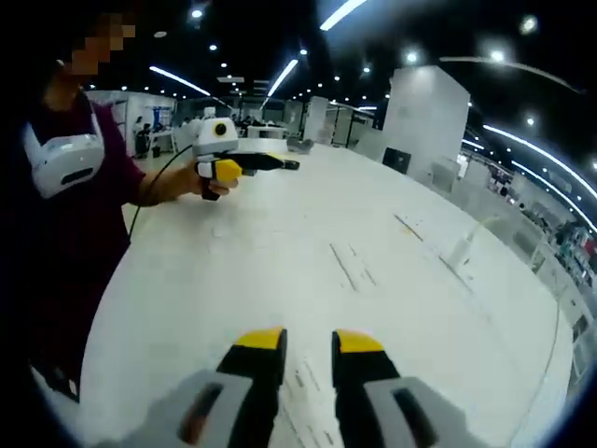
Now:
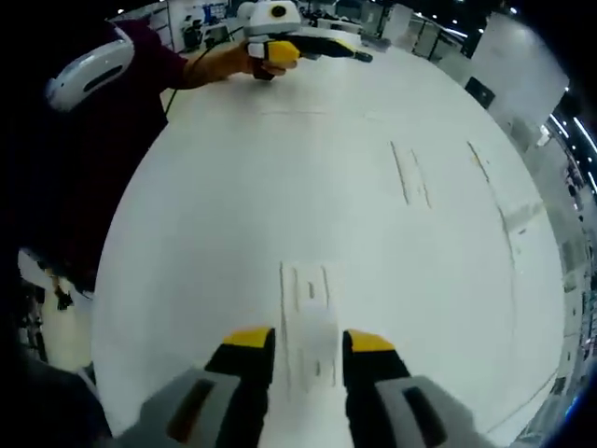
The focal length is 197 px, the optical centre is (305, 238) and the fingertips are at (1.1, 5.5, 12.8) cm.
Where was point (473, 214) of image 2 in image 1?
[415, 273]
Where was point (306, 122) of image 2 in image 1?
[252, 240]
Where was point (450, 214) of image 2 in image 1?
[394, 284]
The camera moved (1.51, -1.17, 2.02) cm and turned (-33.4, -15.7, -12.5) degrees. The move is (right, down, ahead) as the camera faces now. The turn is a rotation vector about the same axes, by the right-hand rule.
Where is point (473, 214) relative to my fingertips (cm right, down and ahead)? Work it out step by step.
In image 1: (415, 273)
Lens distortion: too large to triangulate
Depth by eye: about 19.4 cm
Right of the camera: about 22.8 cm
Down from the camera: about -3.3 cm
From the fingertips = (right, down, depth) - fingertips = (22.8, -3.3, 19.4) - (1.1, 5.5, 12.8) = (21.7, -8.8, 6.6) cm
Between the fingers? no
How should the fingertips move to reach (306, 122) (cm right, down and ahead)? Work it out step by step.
In image 1: (252, 240)
Lens distortion: too large to triangulate
Depth by eye: about 22.2 cm
Right of the camera: about 0.1 cm
Down from the camera: about -14.9 cm
From the fingertips = (right, down, depth) - fingertips = (0.1, -14.9, 22.2) - (1.1, 5.5, 12.8) = (-1.0, -20.4, 9.4) cm
Between the fingers? no
